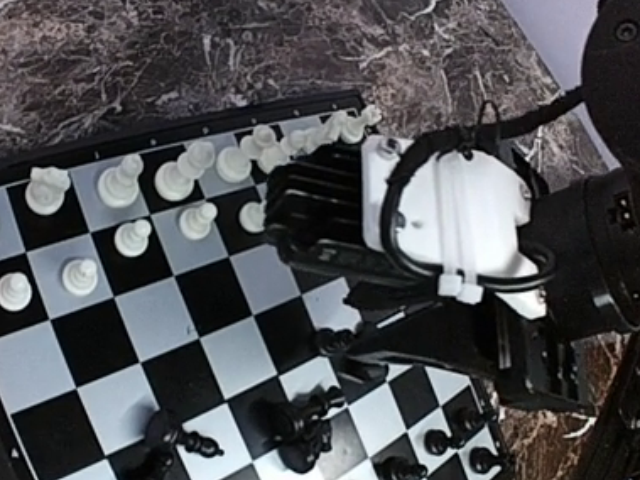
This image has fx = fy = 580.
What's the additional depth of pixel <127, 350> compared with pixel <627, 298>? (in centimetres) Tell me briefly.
The depth of pixel <127, 350> exceeds that of pixel <627, 298> by 6.6 centimetres.

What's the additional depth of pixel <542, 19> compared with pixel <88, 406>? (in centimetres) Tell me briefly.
The depth of pixel <542, 19> exceeds that of pixel <88, 406> by 38.1 centimetres.

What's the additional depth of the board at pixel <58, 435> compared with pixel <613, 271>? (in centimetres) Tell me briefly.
The depth of the board at pixel <58, 435> exceeds that of pixel <613, 271> by 3.8 centimetres.

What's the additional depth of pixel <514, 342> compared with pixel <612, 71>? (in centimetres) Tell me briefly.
The depth of pixel <514, 342> exceeds that of pixel <612, 71> by 6.7 centimetres.

